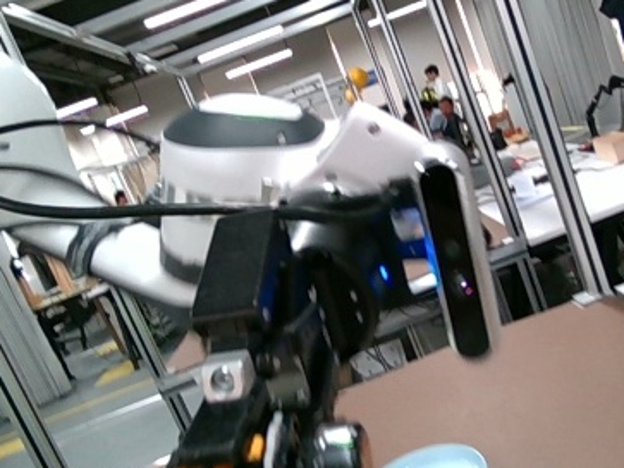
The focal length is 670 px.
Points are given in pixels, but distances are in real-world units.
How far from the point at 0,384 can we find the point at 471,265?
4.044ft

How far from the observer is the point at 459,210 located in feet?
1.055

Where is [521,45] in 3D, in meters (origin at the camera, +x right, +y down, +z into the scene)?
(0.403, -0.361, 1.243)

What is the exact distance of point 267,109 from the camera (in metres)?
0.432

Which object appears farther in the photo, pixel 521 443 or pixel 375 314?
pixel 521 443

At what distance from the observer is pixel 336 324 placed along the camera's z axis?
357 millimetres

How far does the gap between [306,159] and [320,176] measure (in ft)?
0.091

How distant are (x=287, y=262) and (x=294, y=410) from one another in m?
0.074

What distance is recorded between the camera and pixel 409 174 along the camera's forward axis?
1.148 ft

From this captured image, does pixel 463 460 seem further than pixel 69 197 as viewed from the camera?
Yes

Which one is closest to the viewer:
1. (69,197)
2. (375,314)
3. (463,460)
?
(375,314)

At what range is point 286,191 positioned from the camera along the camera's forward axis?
0.394 m

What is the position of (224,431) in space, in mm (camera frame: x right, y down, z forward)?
(-36, 84, 287)

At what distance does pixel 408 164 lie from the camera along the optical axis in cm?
35.1

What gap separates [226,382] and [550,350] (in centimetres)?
100.9

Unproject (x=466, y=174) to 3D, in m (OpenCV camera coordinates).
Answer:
(0.080, -0.031, 0.338)

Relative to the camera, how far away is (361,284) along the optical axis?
35.1 cm

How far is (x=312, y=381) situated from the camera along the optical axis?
321 millimetres

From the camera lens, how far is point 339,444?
29.1 centimetres

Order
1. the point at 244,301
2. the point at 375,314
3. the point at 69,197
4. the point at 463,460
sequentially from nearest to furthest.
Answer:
the point at 244,301 → the point at 375,314 → the point at 69,197 → the point at 463,460

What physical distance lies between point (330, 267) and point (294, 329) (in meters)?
0.043

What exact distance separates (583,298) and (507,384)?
34.2 centimetres
